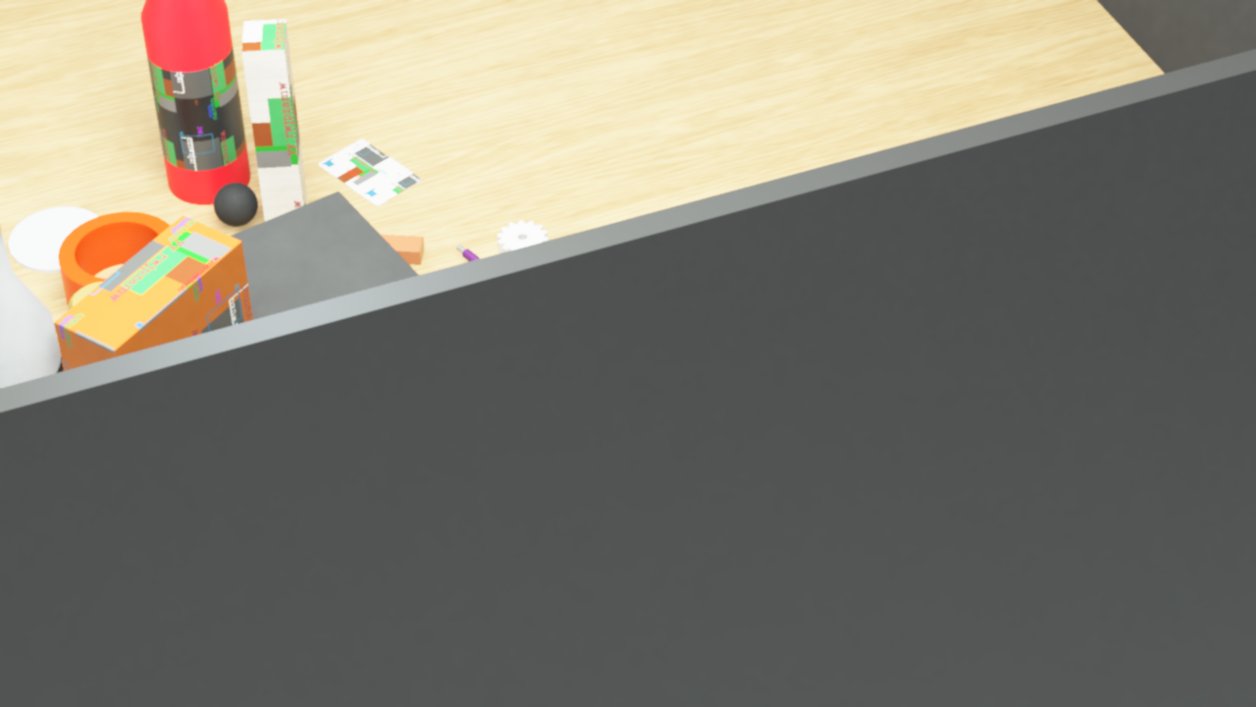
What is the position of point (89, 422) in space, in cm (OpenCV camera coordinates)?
(-31.6, 4.1, 158.2)

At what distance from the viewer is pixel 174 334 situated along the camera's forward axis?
6.736ft

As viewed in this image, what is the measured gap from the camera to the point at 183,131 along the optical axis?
7.855ft

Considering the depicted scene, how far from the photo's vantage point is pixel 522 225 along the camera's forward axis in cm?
240.5

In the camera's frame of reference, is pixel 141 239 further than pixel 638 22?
No

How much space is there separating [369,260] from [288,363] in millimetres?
647

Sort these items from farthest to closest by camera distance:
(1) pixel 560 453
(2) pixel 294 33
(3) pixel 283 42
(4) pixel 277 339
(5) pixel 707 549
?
1. (2) pixel 294 33
2. (3) pixel 283 42
3. (5) pixel 707 549
4. (1) pixel 560 453
5. (4) pixel 277 339

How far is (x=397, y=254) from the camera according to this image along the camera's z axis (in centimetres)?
225.9

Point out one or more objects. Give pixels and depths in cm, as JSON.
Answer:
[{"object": "ball", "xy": [235, 204], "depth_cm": 240.0}, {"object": "card", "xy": [370, 172], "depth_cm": 248.2}]

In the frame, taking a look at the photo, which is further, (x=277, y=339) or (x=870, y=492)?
(x=870, y=492)

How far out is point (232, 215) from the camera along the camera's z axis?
7.883 ft

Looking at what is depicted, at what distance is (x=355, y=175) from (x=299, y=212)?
18.4cm

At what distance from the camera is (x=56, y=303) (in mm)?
2353

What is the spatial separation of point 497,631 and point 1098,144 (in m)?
0.52

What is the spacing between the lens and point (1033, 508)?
198.6 centimetres

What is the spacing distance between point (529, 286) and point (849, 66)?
1.01m

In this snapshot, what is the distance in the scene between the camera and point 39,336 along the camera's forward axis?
203.5 cm

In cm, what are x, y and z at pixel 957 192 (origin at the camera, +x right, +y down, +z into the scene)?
(21.3, -10.4, 174.1)
